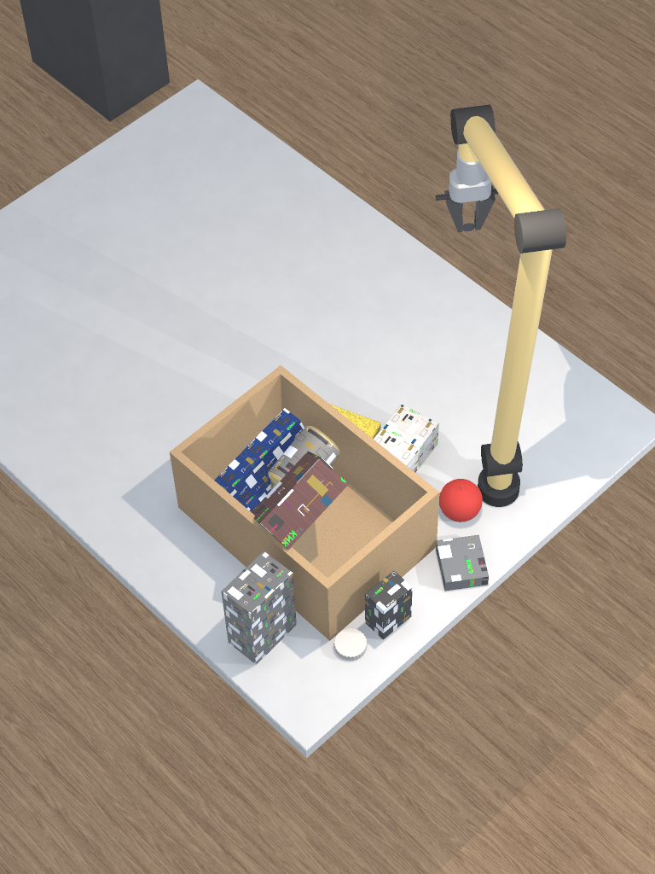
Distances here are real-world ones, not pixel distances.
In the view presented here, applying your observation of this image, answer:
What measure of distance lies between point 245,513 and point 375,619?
0.914 ft

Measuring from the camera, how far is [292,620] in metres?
2.92

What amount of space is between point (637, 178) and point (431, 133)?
580 millimetres

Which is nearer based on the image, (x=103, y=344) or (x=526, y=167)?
(x=103, y=344)

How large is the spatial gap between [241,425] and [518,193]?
2.502ft

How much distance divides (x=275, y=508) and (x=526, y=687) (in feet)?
4.03

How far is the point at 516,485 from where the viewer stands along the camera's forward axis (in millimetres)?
3053

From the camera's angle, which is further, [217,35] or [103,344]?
[217,35]

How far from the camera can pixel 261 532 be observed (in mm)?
2850

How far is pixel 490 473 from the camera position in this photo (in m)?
2.99

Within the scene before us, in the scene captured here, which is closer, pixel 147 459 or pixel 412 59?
pixel 147 459

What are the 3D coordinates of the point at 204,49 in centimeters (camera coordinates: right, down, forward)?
(-35.7, -112.1, 505.3)

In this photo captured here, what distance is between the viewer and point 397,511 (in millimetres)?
3023

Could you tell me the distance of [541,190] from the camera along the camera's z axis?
4.70m

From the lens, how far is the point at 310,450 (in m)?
2.93

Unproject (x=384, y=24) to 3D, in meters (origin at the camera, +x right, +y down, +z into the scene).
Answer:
(0.166, -1.204, 5.099)

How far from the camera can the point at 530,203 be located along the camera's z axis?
97.11 inches
